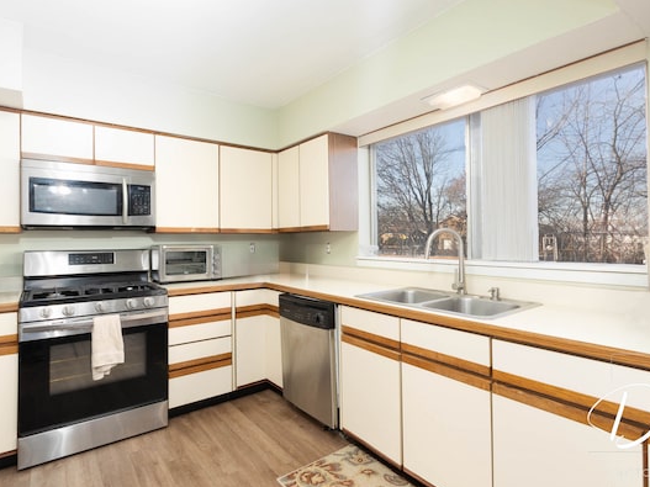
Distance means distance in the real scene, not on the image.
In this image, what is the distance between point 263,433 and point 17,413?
1373mm

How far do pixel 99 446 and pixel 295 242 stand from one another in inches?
90.0

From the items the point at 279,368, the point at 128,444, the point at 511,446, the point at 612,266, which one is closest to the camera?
the point at 511,446

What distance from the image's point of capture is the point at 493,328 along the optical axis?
4.75 ft

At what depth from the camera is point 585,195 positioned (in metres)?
1.89

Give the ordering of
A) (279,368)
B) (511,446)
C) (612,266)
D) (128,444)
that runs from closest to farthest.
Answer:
(511,446), (612,266), (128,444), (279,368)

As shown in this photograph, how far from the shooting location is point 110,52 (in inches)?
99.9

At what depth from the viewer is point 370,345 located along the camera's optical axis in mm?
2041

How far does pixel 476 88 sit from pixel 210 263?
2.36 metres

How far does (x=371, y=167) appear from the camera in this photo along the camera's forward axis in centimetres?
319

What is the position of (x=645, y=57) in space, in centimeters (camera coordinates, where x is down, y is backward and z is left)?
(-81, -156, -139)

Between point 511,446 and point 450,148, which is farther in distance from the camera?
point 450,148

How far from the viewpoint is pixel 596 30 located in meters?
1.53

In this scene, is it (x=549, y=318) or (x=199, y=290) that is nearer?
(x=549, y=318)

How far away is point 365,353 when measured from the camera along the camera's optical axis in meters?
2.08

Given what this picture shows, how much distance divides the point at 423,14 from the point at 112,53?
82.7 inches

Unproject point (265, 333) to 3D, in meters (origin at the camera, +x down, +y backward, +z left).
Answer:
(0.74, -3.02, 0.49)

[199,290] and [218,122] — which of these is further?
[218,122]

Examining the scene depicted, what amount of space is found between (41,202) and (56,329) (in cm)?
89

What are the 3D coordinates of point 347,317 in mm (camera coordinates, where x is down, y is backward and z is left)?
(444, -2202, -135)

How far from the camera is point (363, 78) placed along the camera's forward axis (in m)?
2.58

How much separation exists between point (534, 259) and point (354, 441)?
5.00 feet

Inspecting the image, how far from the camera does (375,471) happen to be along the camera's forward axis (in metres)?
1.98
